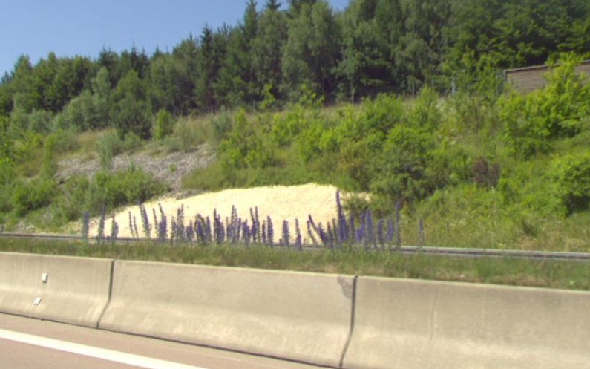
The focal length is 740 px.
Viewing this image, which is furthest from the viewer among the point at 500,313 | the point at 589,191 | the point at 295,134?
the point at 295,134

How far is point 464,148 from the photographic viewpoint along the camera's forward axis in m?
39.1

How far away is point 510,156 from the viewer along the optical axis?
3676cm

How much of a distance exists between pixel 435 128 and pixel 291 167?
877 cm

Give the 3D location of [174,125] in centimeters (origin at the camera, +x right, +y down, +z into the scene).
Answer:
(-1053, -493, 6374)

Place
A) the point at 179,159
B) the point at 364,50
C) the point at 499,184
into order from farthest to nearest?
the point at 364,50 → the point at 179,159 → the point at 499,184

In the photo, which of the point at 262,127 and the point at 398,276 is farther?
the point at 262,127

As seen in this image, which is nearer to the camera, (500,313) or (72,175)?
(500,313)

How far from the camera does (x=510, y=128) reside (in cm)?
4216

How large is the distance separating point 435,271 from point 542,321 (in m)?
1.25

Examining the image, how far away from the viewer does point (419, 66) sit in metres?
67.9

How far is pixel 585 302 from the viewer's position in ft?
18.4

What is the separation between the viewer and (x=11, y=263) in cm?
1020

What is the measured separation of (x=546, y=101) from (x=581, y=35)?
2044 cm

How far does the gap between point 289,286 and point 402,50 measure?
65.5m

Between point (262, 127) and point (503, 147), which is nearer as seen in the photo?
point (503, 147)

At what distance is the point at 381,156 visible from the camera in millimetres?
36092

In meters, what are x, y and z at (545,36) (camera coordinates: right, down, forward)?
(19.25, -11.18, 59.25)

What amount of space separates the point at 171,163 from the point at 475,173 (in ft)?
93.0

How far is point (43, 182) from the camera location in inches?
2357

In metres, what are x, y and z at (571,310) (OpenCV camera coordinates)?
(2.04, 0.91, 5.66)

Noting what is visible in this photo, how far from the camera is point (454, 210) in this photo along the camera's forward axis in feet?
107

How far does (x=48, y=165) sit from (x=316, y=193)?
29.2 meters
